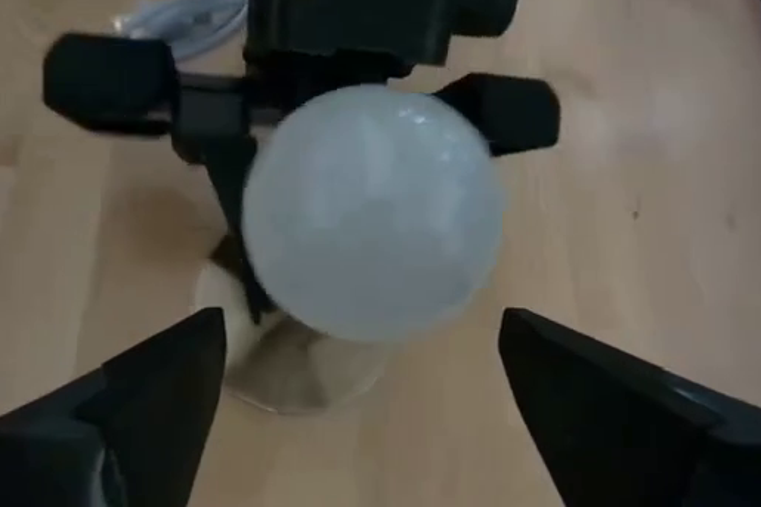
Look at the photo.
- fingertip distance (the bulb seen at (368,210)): 1 in
